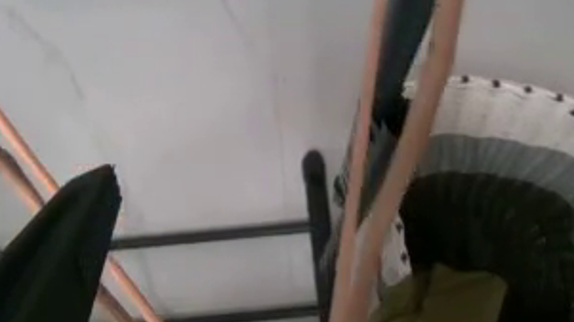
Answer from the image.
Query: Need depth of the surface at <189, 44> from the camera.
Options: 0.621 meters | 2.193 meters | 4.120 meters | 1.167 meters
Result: 1.167 meters
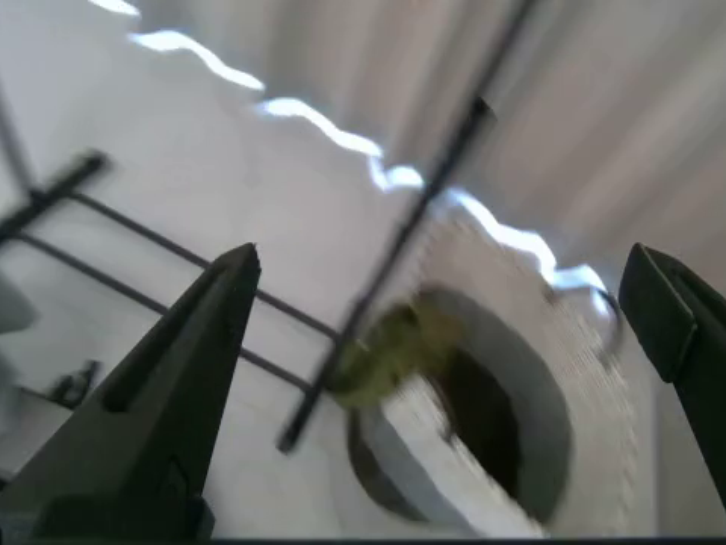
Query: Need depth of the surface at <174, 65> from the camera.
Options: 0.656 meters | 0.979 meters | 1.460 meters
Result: 1.460 meters
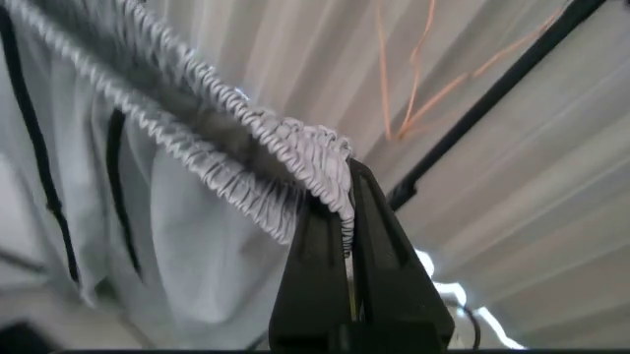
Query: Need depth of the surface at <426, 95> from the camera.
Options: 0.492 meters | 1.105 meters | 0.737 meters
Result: 1.105 meters
